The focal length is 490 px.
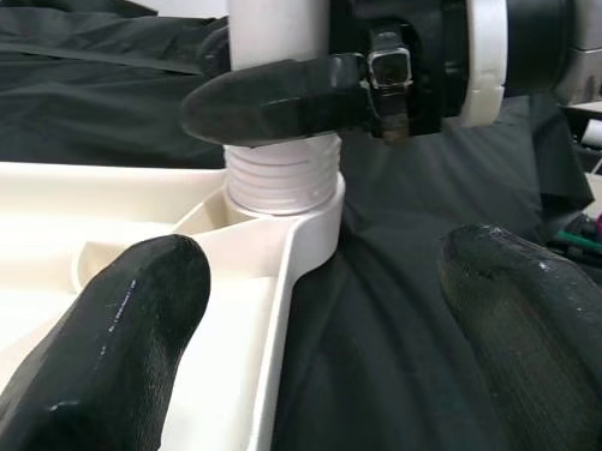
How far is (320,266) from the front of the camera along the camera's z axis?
24.6 cm

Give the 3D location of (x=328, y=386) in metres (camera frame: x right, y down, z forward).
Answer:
(0.011, 0.063, 0.193)

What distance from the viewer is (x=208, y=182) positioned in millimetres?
244

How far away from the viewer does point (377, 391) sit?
191 millimetres

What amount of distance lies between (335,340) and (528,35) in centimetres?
13.5

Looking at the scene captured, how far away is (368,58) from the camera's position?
0.16 metres

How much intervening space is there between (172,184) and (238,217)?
1.61 inches

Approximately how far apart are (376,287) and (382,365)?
0.04 meters

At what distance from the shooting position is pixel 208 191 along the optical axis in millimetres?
245

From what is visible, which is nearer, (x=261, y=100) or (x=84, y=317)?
(x=84, y=317)

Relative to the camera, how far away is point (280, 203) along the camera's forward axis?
0.22 metres

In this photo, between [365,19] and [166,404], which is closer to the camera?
[166,404]

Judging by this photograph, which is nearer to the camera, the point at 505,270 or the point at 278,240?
the point at 505,270

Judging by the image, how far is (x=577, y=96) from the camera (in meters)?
0.17

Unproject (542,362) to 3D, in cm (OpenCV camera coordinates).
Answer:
(3.2, 1.8, 6.6)

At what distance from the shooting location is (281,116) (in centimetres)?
16.2

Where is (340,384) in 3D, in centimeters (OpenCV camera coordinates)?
(1.6, 6.3, 19.4)

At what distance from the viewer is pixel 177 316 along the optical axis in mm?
84

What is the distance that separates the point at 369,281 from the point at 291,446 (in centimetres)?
9.1

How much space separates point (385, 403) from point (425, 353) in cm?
3.0

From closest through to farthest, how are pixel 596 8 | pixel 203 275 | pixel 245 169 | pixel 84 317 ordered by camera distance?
pixel 84 317 < pixel 203 275 < pixel 596 8 < pixel 245 169

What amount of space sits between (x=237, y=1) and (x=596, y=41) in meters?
0.12

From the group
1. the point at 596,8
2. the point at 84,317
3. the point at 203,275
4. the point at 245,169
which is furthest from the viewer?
the point at 245,169
